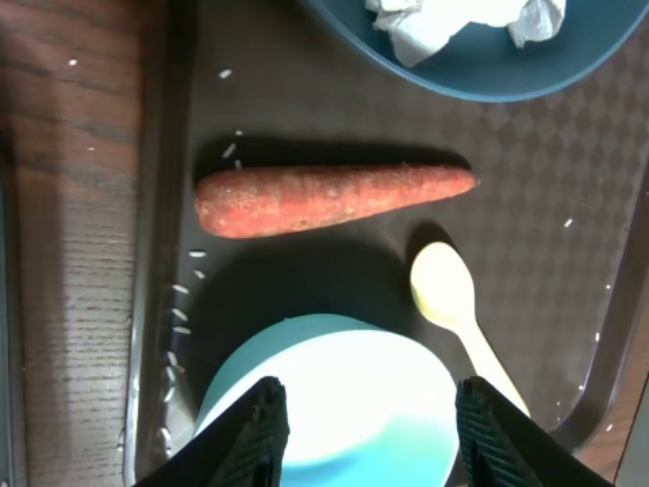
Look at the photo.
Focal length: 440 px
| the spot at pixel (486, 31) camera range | 187 millimeters |
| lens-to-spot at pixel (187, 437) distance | 202 millimeters |
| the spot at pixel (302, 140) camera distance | 187 millimeters |
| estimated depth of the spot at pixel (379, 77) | 191 millimeters |
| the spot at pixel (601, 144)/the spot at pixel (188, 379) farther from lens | The spot at pixel (601, 144) |
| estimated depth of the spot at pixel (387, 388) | 214 millimeters |
